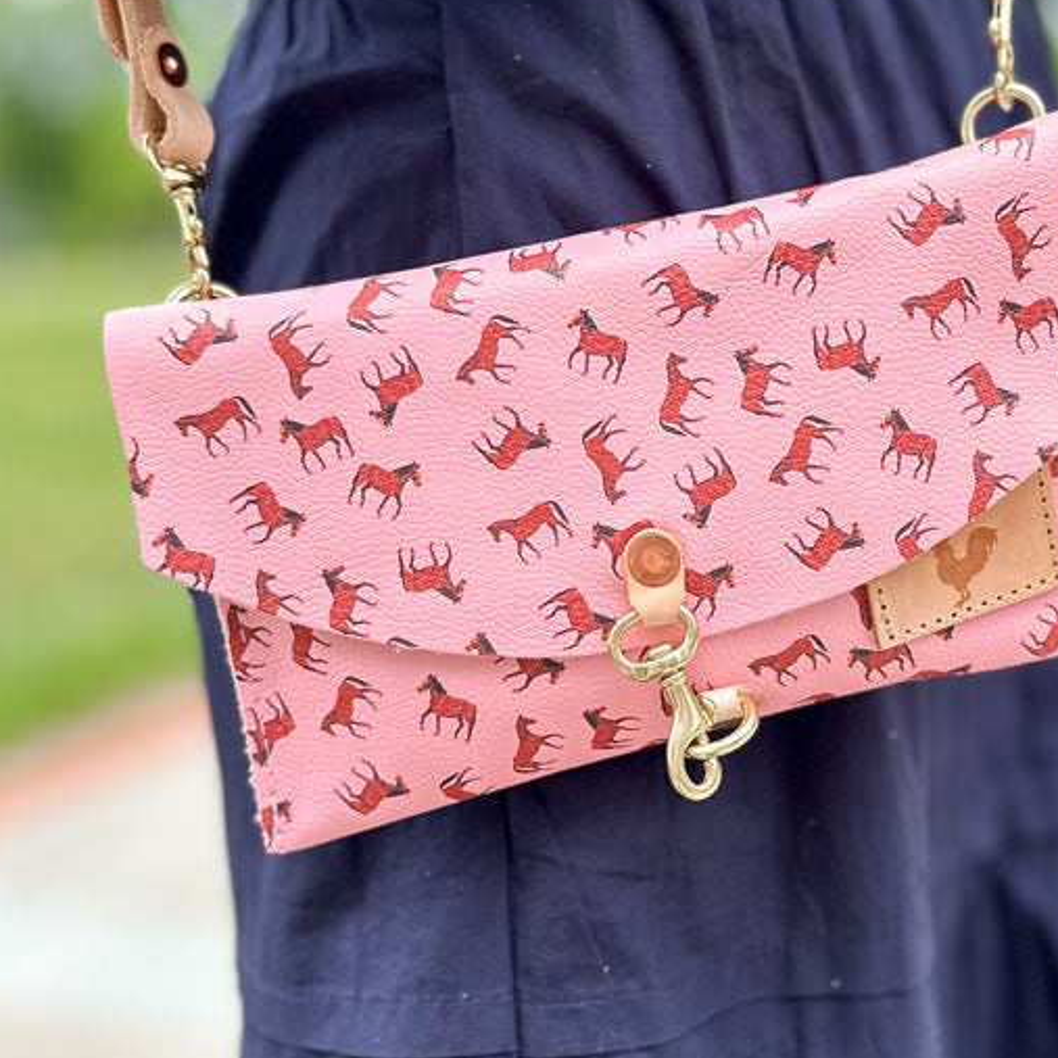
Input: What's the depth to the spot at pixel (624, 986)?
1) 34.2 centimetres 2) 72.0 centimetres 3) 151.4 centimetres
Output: 2
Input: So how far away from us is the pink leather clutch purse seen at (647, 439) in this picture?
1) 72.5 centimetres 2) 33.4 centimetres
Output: 1
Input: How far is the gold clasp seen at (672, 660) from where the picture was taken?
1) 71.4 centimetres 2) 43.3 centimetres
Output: 1
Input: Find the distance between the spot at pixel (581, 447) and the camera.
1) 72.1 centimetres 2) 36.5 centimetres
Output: 1
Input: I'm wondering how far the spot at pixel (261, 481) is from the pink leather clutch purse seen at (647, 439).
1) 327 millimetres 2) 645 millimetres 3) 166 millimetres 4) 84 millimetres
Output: 4
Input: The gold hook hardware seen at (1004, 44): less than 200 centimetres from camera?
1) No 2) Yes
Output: 2
